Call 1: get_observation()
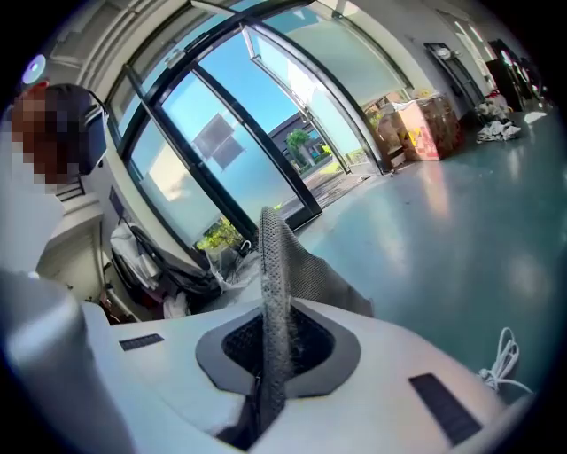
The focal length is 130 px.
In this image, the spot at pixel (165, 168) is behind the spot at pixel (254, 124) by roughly 208 millimetres.
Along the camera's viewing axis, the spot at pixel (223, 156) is 1193 millimetres out.
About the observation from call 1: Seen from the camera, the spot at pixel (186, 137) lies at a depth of 1101 millimetres.
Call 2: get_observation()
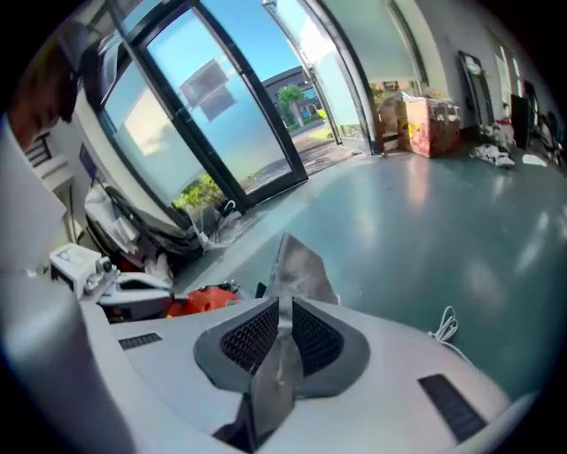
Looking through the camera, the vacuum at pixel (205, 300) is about 187 millimetres away.
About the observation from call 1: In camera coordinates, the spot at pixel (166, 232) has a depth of 1455 millimetres.
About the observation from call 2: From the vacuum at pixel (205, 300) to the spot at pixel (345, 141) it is 2070 millimetres.
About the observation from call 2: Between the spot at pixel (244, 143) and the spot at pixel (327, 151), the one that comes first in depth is the spot at pixel (244, 143).
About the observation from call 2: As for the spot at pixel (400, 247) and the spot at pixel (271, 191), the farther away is the spot at pixel (271, 191).
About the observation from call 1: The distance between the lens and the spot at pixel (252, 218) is 1445 millimetres.
